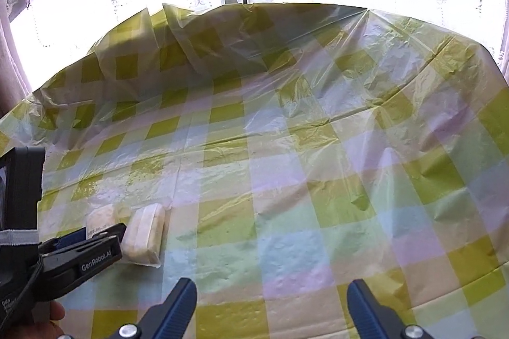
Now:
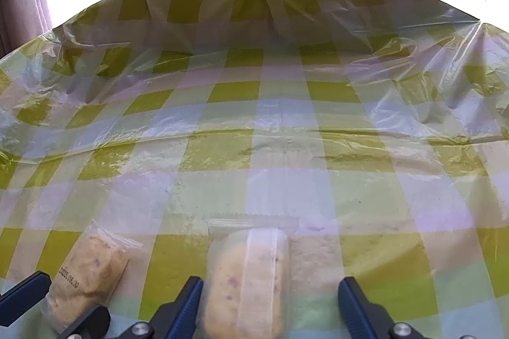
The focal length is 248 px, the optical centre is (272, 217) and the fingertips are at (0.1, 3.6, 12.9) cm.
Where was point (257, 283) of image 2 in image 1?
[145, 227]
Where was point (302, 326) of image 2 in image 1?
[171, 248]
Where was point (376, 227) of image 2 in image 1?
[223, 195]
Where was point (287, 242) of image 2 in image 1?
[163, 209]
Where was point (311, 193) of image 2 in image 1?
[189, 183]
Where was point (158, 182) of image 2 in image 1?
[115, 193]
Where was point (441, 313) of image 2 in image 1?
[259, 238]
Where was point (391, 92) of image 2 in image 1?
[271, 100]
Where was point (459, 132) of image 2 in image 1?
[321, 115]
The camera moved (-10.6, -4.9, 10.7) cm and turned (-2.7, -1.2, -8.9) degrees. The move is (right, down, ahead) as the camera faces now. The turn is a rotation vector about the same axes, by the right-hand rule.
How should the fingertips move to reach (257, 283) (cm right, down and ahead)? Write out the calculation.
Match in image 1: (145, 227)
Lens distortion: too large to triangulate
Depth ≈ 10.6 cm
Right of the camera = (x − centre x) × depth / focal length = (257 − 272) × 10.6 / 248 = -0.6 cm
Down from the camera = (y − centre y) × depth / focal length = (283 − 217) × 10.6 / 248 = 2.8 cm
From the fingertips = (right, down, depth) − fingertips = (-0.6, 2.8, 10.6) − (0.1, 3.6, 12.9) = (-0.7, -0.8, -2.3) cm
Between the fingers? maybe
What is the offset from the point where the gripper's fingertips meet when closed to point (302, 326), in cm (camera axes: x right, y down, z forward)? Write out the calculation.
Match in image 1: (171, 248)
Lens distortion: too large to triangulate
Depth ≈ 11.3 cm
Right of the camera ≈ 1.5 cm
Down from the camera ≈ 5.4 cm
From the fingertips = (right, down, depth) − fingertips = (1.5, 5.4, 11.3) − (0.1, 3.6, 12.9) = (1.4, 1.8, -1.6) cm
Between the fingers? maybe
